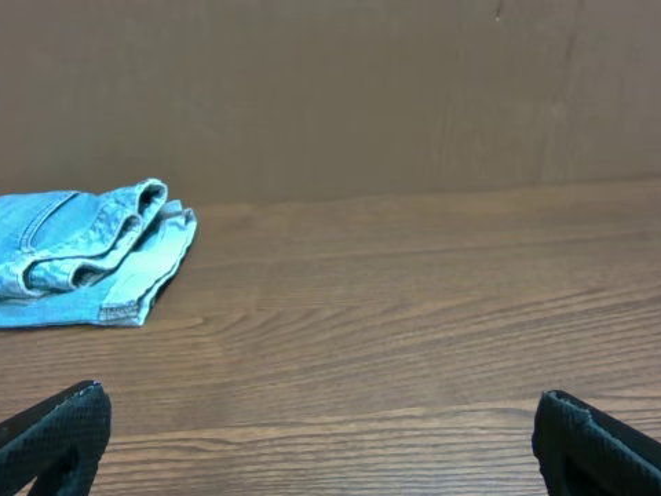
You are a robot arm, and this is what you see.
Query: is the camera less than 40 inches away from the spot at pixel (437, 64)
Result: Yes.
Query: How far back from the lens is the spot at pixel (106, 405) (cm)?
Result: About 9.5 centimeters.
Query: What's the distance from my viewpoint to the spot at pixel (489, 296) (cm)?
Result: About 41.6 centimeters.
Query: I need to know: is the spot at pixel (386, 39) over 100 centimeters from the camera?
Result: No.
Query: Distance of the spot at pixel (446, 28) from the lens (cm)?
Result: About 52.3 centimeters.
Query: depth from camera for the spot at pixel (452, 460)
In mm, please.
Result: About 270 millimeters.
